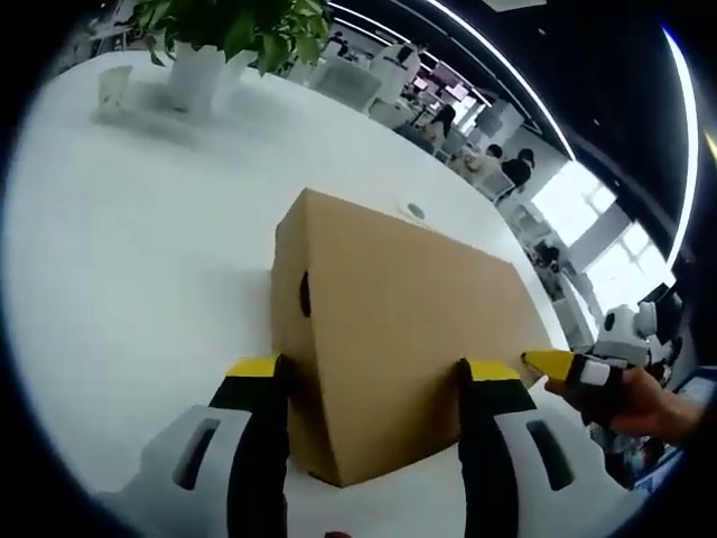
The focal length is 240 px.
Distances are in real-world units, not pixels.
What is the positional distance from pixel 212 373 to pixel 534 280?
2.996 ft

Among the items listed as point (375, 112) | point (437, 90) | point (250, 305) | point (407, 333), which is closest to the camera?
point (407, 333)

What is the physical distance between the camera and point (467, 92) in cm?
263.1

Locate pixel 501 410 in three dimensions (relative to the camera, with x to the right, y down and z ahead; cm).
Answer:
(4.6, 5.3, 6.1)

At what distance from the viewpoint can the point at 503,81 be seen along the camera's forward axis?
3785 millimetres

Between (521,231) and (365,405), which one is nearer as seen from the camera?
(365,405)

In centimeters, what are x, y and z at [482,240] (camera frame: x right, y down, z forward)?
(30.0, -5.3, 58.1)

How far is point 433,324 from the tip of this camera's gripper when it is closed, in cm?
4.1

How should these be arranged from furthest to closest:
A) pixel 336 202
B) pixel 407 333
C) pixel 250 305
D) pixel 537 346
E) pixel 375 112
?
pixel 375 112
pixel 537 346
pixel 250 305
pixel 336 202
pixel 407 333

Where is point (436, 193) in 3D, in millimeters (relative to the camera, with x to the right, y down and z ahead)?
(176, -176, 592)

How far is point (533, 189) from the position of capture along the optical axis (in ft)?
15.637

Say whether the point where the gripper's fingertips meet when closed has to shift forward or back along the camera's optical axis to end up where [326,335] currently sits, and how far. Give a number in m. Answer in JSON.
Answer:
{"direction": "back", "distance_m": 0.031}

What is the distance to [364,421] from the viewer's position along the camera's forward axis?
76 millimetres

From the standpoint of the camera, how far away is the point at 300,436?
8.3 cm

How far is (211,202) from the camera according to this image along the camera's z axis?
19.9 cm

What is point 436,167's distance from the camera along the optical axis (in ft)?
2.685

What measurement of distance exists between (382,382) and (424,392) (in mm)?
23

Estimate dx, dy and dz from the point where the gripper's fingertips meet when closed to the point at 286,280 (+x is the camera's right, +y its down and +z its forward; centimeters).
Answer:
(-4.5, -3.9, 0.6)

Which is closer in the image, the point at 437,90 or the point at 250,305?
the point at 250,305

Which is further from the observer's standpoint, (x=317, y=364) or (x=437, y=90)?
(x=437, y=90)

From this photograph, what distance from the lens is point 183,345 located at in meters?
0.117

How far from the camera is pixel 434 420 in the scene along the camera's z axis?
89 mm

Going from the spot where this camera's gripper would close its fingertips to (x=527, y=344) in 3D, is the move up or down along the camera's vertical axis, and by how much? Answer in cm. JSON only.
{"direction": "down", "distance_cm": 3.0}

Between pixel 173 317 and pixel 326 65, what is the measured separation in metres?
1.716

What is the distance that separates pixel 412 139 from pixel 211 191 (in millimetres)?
2942

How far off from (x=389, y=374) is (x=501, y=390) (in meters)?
0.048

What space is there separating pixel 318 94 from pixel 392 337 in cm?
89.7
